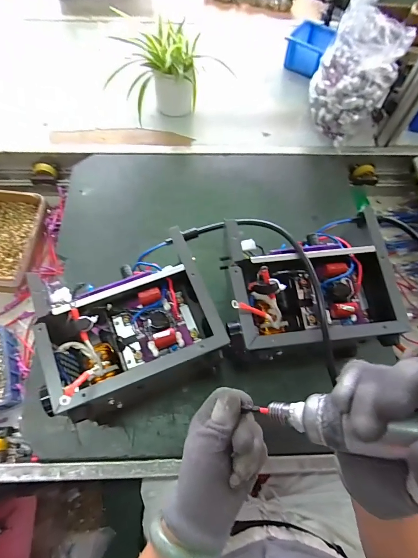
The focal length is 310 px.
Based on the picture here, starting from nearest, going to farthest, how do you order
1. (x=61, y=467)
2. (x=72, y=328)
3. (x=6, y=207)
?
(x=72, y=328) → (x=61, y=467) → (x=6, y=207)

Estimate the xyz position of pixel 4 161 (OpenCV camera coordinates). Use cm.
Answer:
(-46.3, -26.5, 72.3)

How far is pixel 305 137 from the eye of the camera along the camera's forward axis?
73.9cm

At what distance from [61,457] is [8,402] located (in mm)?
152

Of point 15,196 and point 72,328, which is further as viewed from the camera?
point 15,196

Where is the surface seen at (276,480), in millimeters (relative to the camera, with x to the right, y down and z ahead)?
(130, 390, 589)

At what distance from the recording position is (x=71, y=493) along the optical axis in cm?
95.6

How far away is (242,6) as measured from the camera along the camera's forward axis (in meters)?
1.145

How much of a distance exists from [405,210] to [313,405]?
0.671 m

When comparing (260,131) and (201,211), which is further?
(260,131)

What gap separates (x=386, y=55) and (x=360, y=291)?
1.639ft

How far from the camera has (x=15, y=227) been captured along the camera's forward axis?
2.214ft

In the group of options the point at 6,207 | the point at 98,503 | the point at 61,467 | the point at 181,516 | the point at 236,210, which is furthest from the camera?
the point at 98,503

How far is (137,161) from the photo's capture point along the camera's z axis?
687 millimetres

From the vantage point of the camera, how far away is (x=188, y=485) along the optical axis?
0.278m

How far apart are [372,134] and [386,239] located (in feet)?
0.811

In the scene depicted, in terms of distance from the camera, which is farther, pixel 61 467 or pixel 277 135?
pixel 277 135

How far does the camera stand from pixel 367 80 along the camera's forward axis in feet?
2.105

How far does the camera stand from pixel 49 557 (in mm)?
895

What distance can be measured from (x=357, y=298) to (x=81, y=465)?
45.7 cm

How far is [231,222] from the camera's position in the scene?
429mm

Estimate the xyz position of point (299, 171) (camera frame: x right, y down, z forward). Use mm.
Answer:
(203, -240, 719)

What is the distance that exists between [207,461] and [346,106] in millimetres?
687
